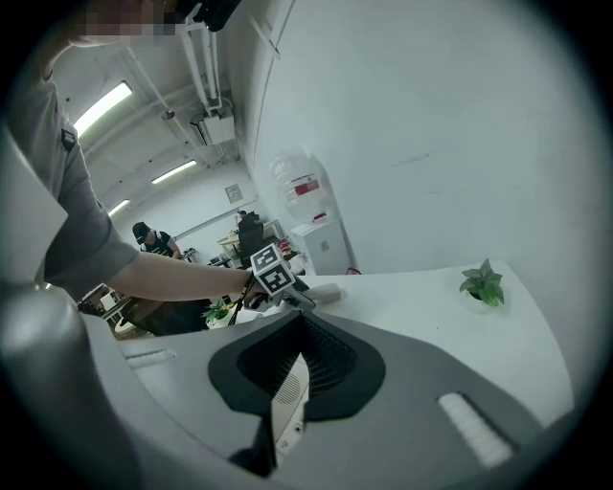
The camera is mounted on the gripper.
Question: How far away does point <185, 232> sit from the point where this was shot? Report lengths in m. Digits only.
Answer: 3.84

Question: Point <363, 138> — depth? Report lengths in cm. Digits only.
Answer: 49

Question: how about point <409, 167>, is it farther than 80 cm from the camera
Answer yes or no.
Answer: no

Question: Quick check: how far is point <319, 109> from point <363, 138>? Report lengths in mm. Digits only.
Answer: 327

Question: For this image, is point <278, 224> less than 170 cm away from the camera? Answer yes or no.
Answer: no

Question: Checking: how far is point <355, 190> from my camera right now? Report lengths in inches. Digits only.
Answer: 27

